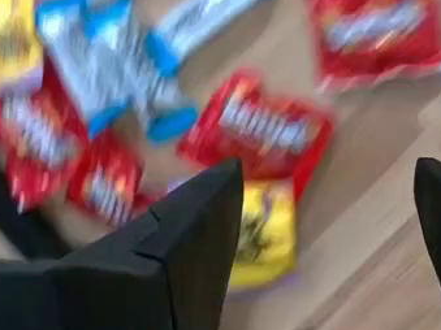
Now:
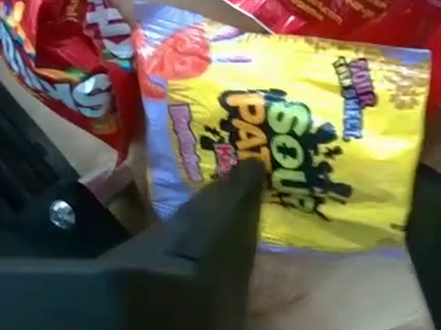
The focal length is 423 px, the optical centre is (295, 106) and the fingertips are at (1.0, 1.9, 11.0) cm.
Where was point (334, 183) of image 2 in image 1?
[259, 243]
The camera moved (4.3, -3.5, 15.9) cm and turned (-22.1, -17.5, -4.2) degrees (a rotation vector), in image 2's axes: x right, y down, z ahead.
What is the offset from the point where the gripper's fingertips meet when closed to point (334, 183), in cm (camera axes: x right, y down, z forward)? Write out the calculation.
In image 1: (259, 243)
Lens distortion: small
Corrected for the turn = (259, 243) rotated by (22.1, 17.5, 4.2) degrees = (386, 77)
Disparity in y = 77 - 183 = -106 px
Pixels from centre = 77 - 106 = -29 px
Depth = (focal length × move down - pixels from centre × move ahead) / disparity = (423 × (-3.5) - (-29) × 15.9) / (-106) = (-1480.5 - (-461.1)) / (-106) = -1019.4 / (-106) = 9.6 cm
Right of the camera = (x - centre x) × depth / focal length = (334 - 295) × 9.6 / 423 = 0.9 cm
Down from the camera = (y - centre y) × depth / focal length = (183 - 106) × 9.6 / 423 = 1.7 cm
From the fingertips = (right, down, depth) - fingertips = (0.9, 1.7, 9.6) - (1.0, 1.9, 11.0) = (-0.1, -0.2, -1.4) cm
Would the fingertips close on that exact spot? yes
